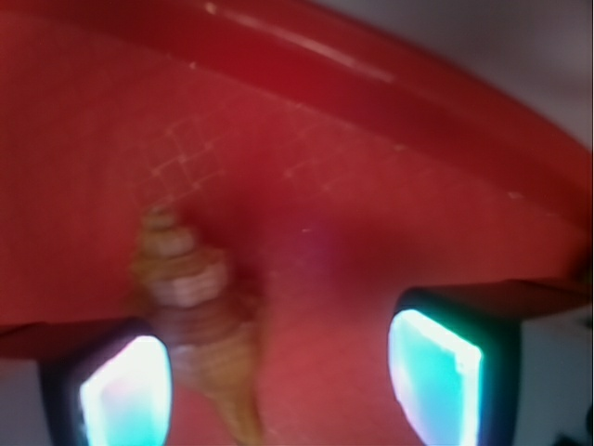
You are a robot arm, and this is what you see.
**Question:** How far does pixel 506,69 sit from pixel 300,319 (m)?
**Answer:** They're about 0.104 metres apart.

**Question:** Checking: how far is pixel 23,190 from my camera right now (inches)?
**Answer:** Looks like 3.6 inches.

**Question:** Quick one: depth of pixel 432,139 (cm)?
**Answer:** The depth is 9.6 centimetres.

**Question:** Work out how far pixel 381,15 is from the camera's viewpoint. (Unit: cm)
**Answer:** Maybe 8.4 centimetres.

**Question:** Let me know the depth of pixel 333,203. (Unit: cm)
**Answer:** I'd say 10.0 centimetres.

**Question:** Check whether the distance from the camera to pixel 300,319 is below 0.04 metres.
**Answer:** No.

